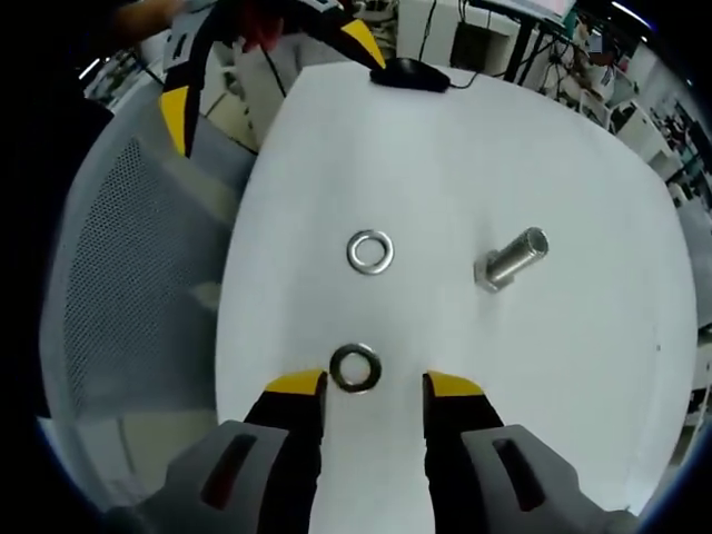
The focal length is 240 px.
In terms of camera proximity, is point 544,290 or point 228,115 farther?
point 228,115

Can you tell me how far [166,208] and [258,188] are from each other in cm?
9.4

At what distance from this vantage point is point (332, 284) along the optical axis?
173 millimetres

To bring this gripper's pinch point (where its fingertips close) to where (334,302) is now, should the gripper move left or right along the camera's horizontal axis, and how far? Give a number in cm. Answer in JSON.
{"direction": "left", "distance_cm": 2.5}

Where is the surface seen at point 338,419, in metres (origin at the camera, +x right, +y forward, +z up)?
(-0.018, 0.143, -0.105)

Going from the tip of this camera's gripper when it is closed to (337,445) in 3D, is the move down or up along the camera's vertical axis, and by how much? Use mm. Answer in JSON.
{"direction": "down", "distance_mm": 64}

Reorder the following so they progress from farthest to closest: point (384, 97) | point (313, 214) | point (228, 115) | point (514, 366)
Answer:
point (228, 115) > point (384, 97) > point (313, 214) > point (514, 366)

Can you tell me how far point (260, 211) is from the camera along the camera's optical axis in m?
0.20

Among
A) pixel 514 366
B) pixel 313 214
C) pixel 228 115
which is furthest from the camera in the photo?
pixel 228 115

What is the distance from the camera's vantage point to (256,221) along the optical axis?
193mm

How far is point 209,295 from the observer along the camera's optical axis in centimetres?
17.9

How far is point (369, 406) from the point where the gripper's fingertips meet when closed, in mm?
38

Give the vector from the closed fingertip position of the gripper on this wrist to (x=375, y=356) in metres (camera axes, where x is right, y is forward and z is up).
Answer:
(0.004, 0.030, 0.004)

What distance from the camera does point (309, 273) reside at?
17.6 cm

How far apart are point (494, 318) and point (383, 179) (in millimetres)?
149

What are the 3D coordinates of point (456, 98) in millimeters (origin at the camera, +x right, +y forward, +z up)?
(125, 237, 235)

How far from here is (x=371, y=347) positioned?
15.8 cm

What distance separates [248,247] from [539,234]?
214 millimetres

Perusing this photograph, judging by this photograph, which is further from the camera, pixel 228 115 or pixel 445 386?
pixel 228 115

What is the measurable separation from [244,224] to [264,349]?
0.11 m

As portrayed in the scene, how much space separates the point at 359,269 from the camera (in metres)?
0.17

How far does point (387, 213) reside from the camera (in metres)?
0.19

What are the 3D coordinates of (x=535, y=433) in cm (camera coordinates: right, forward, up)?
(14.7, 12.5, -13.8)

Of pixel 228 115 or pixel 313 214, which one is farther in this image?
pixel 228 115

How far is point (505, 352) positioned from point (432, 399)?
11.2cm

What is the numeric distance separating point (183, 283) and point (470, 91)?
0.42 metres

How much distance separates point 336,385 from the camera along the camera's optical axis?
150mm
